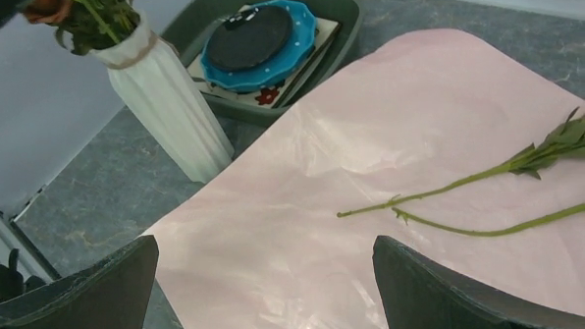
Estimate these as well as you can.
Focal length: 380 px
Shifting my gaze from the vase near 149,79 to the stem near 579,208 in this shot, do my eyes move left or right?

right

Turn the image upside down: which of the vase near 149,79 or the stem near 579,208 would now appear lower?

the vase

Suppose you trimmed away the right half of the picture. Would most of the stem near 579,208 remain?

no

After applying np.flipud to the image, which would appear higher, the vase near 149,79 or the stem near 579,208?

the stem

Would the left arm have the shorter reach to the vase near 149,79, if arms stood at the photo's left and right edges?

yes

